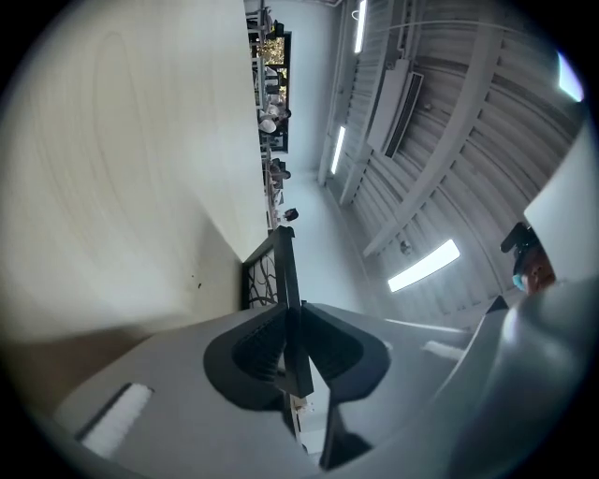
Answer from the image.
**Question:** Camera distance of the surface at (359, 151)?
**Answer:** It's about 228.3 cm away.

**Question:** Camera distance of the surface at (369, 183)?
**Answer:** It's about 256.3 cm away.

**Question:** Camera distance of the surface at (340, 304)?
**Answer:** It's about 218.1 cm away.

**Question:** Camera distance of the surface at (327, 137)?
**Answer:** It's about 298.3 cm away.

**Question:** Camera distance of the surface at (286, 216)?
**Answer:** It's about 231.0 cm away.

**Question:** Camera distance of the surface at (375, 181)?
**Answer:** It's about 238.5 cm away.

